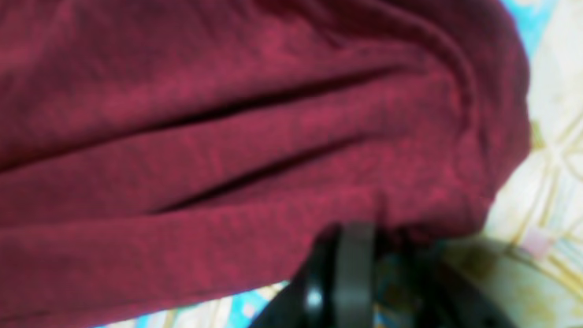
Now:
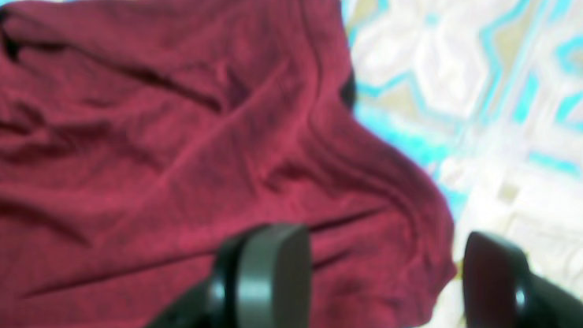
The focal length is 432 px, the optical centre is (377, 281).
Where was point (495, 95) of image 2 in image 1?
out of view
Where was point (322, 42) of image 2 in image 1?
out of view
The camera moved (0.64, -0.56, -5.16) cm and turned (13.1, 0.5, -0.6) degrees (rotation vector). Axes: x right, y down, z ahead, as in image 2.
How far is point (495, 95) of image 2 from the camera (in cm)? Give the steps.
Same point in image 1: out of view, so can't triangulate
Estimated depth ~ 16.9 cm
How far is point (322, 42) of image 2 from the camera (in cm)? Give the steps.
Same point in image 1: out of view, so can't triangulate
Estimated depth ~ 19.2 cm
